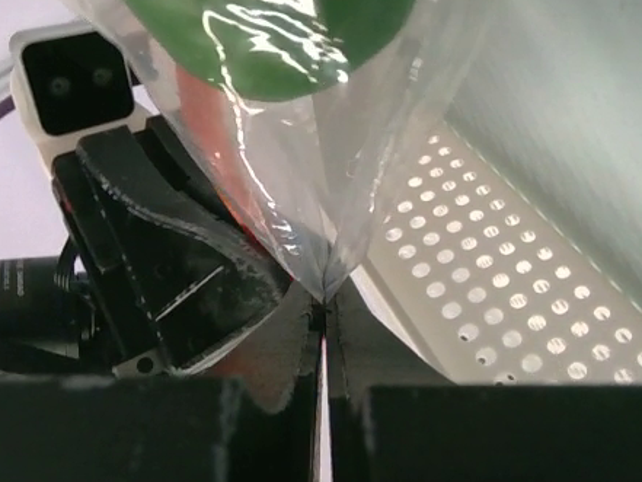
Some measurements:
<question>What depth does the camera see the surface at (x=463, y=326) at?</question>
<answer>approximately 9.0 inches</answer>
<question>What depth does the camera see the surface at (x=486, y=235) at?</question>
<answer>approximately 10.0 inches</answer>
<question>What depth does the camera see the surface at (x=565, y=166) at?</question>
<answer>approximately 8.7 inches</answer>
